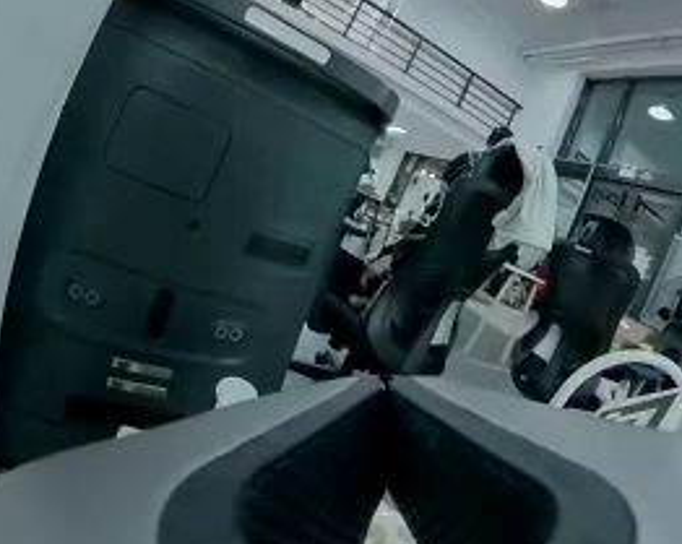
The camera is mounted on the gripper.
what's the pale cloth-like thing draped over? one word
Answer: chair
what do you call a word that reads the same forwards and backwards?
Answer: a palindrome
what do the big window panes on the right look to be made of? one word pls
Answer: glass
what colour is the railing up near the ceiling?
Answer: black
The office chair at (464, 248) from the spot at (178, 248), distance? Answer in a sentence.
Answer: Measured point to point, the office chair at (464, 248) and the spot at (178, 248) are 797 millimeters apart.
